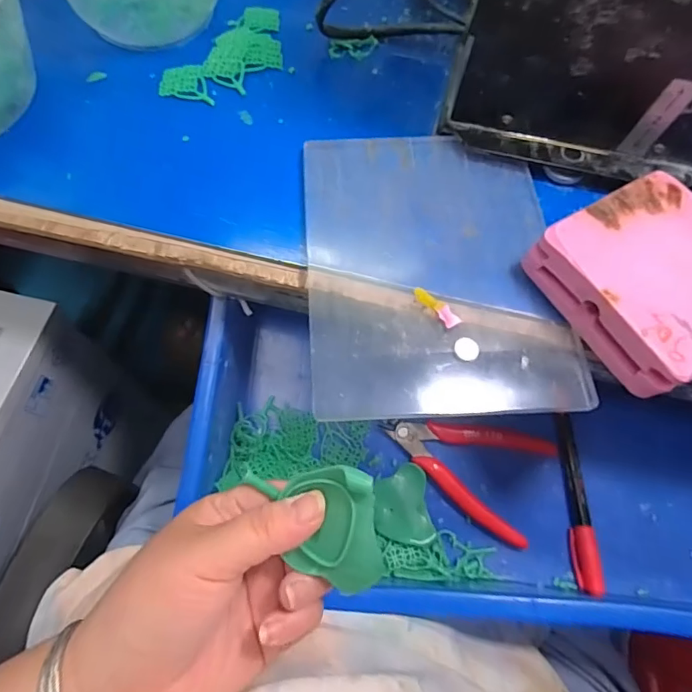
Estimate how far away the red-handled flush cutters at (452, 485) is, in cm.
36.0
